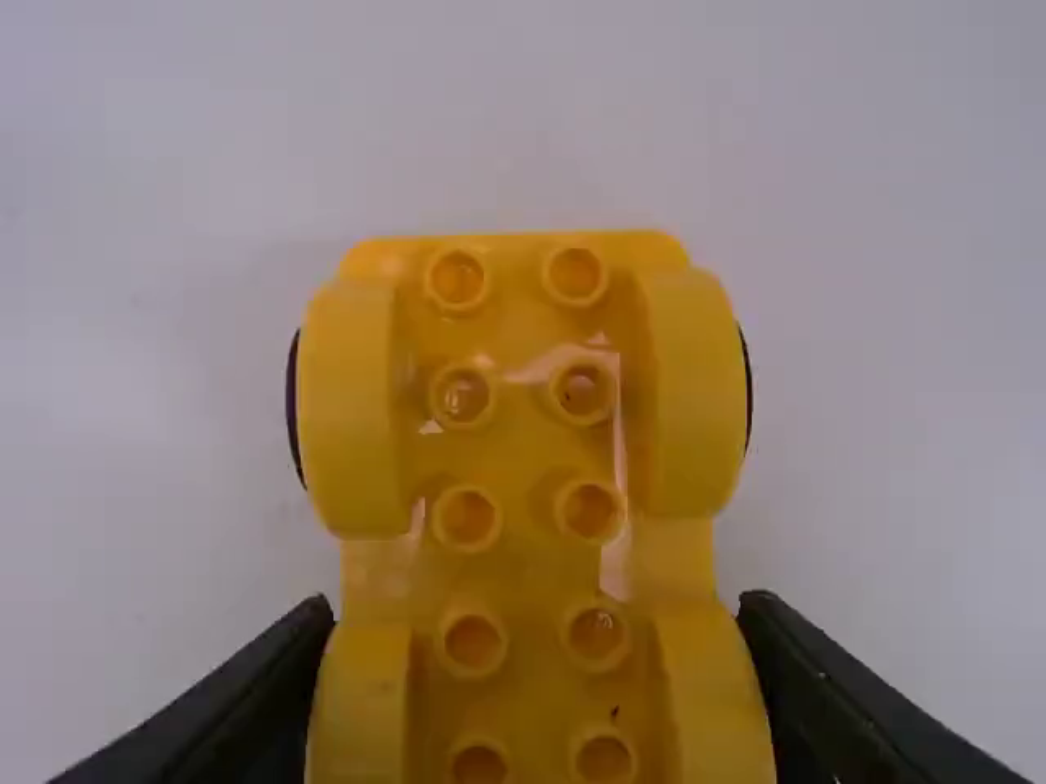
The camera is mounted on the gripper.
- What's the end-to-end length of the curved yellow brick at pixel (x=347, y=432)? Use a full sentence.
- In the real world, the longest dimension of the curved yellow brick at pixel (x=347, y=432) is about 30 mm.
